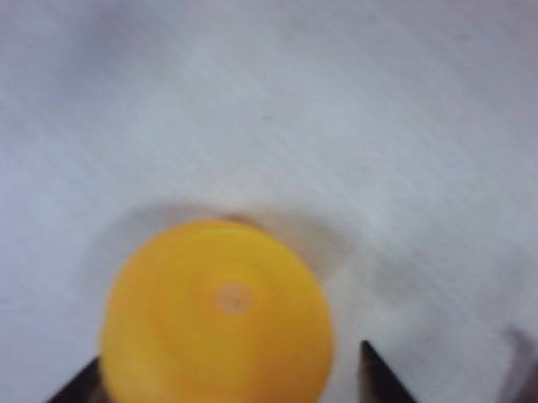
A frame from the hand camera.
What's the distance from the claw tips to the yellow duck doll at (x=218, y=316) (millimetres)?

12

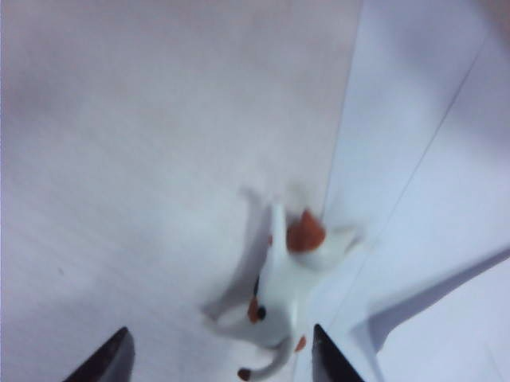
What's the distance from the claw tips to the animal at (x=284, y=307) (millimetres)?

27

